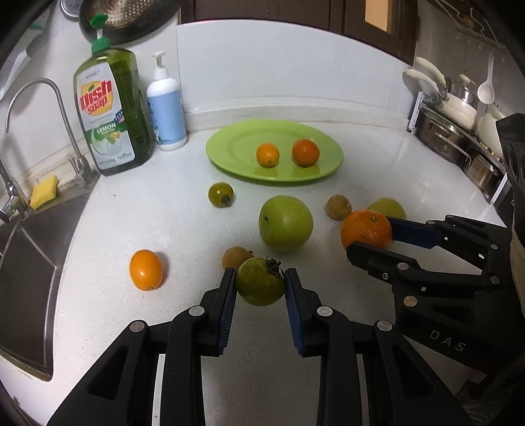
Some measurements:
nearer the camera? the small oval orange at [266, 153] or the large green apple at [285, 219]
Answer: The large green apple.
how wide would u say the large green apple at [285, 219] is
I need it in inches.
Answer: Approx. 1.8 inches.
How wide is the small oval orange at [266, 153], for grasping purposes, in inches?
Answer: Approx. 1.3 inches.
The small oval orange at [266, 153] and the large green apple at [285, 219]: distance, in inches?
Answer: Approx. 5.4 inches.
